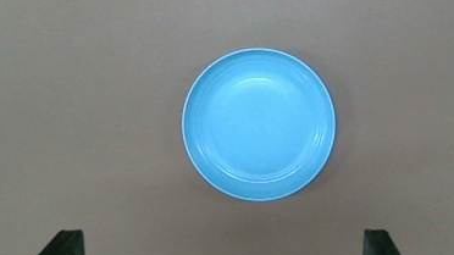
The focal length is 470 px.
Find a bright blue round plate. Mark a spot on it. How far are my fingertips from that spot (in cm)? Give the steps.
Where the fingertips would meet: pixel (225, 240), depth ~ 16.4 cm
Bright blue round plate: pixel (258, 123), depth ~ 62.4 cm
Ahead = object depth - fingertip depth = 62.4 - 16.4 = 46.0 cm
Right of the fingertips ~ 1.4 cm
Down from the fingertips ~ 2.0 cm
Total distance = sqrt(ahead**2 + right**2 + down**2) = sqrt(46.0**2 + 1.4**2 + 2.0**2) = 46.1 cm
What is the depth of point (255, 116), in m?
0.62
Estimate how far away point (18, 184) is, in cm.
64.7
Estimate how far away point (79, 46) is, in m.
0.64
